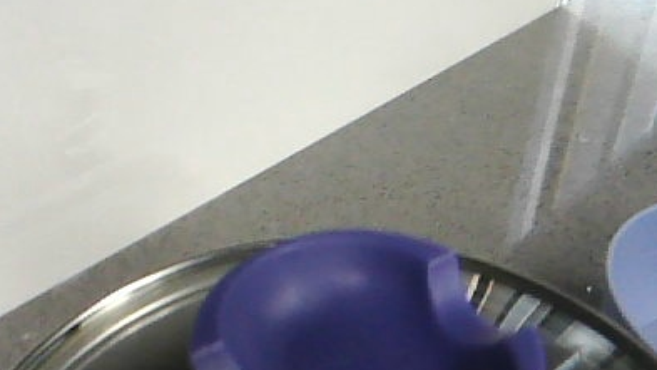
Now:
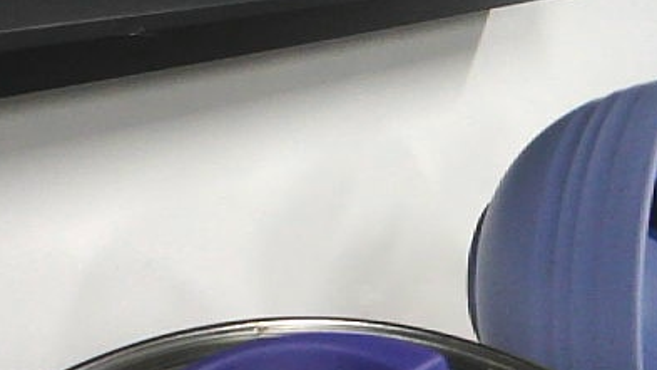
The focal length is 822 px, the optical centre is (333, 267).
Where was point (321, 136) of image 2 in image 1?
out of view
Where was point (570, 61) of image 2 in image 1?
out of view
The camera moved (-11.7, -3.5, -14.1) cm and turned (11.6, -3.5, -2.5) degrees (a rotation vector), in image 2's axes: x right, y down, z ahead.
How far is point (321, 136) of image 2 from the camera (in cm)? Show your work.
In image 1: out of view, so can't triangulate
Estimated depth ≈ 46.9 cm
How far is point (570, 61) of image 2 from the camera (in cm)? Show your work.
In image 1: out of view, so can't triangulate
Estimated depth ≈ 63.2 cm
